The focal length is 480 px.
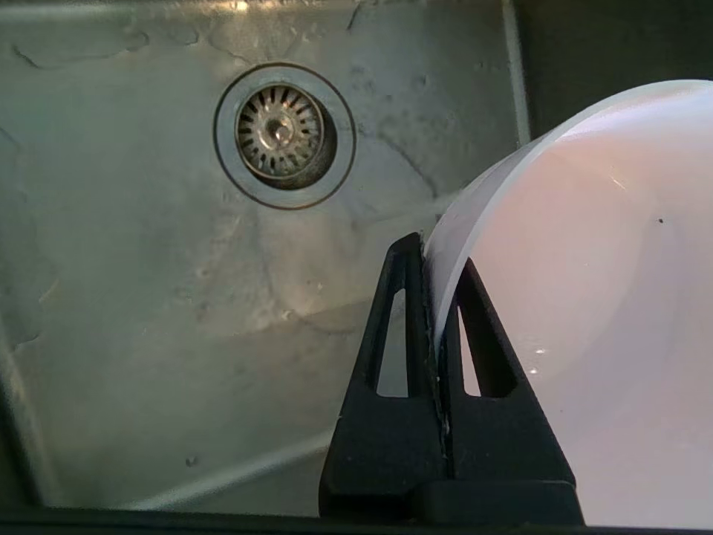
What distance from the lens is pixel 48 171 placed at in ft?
1.127

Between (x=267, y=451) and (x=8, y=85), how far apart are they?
32.5 cm

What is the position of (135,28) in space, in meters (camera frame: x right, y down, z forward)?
(-0.157, -0.170, 0.352)

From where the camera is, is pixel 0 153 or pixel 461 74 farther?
pixel 461 74

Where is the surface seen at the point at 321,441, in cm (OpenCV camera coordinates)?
(-3.1, 15.1, 42.0)

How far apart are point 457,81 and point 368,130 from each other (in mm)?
102

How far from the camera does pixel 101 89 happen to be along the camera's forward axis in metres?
0.349

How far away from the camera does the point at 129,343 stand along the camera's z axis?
37.3 centimetres

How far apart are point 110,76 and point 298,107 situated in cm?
13.7

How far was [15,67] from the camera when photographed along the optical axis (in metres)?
0.331

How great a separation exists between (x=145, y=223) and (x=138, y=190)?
0.080 feet

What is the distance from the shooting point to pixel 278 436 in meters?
0.409

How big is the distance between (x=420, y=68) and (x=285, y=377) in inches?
11.73

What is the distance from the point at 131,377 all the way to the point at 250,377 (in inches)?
3.53

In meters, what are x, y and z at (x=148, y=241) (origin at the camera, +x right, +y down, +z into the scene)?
(-0.157, -0.020, 0.370)

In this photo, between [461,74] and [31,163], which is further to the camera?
[461,74]

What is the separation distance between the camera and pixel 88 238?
356 millimetres

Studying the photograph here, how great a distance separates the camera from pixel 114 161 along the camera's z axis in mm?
357

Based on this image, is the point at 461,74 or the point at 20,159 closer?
the point at 20,159

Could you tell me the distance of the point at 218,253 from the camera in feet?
1.278

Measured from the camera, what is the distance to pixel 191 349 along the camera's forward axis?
389 millimetres
